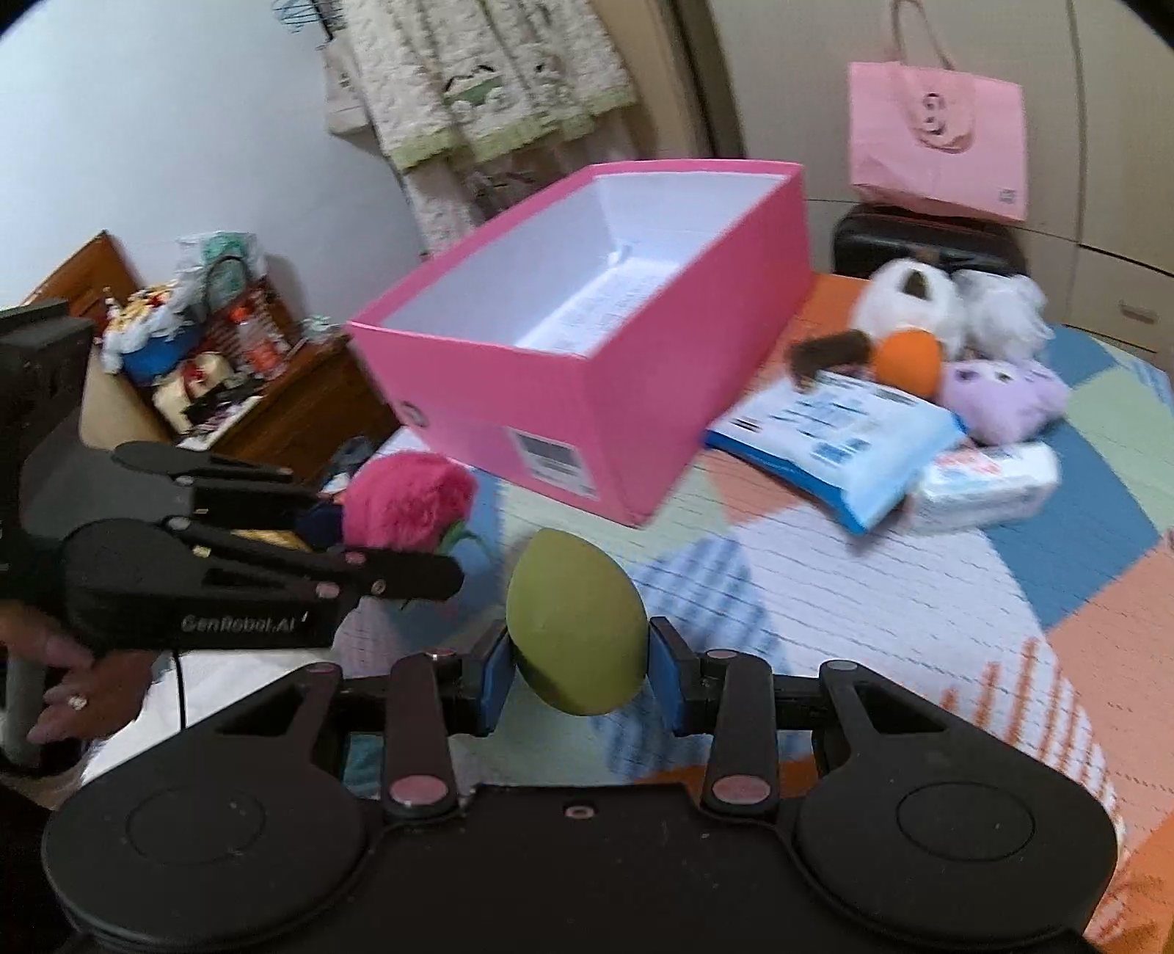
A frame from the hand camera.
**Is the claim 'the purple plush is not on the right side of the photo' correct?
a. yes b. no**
b. no

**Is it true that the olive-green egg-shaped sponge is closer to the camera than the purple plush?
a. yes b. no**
a. yes

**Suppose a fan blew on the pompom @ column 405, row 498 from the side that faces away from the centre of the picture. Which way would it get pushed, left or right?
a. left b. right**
b. right

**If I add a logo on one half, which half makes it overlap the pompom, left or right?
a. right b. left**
b. left

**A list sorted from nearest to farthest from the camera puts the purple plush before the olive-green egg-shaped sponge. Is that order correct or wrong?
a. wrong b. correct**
a. wrong

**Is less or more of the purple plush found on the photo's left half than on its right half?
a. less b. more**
a. less

